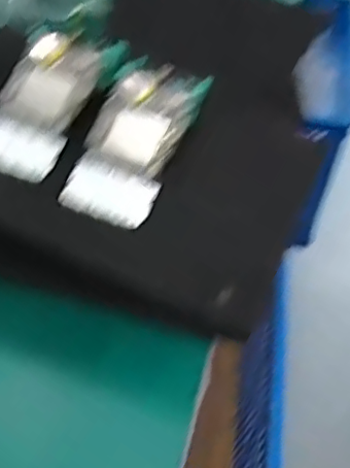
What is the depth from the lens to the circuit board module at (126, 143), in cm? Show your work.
Opposite edges: (172, 65), (98, 219)
Real span across the line of sight ≈ 13.8 cm
Apparent span = sqrt((172 - 98)^2 + (219 - 65)^2) = 171 px
Focal length ≈ 600 px
Distance from the camera = focal length * real span / apparent span = 600 * 13.8 / 171 = 48.4 cm
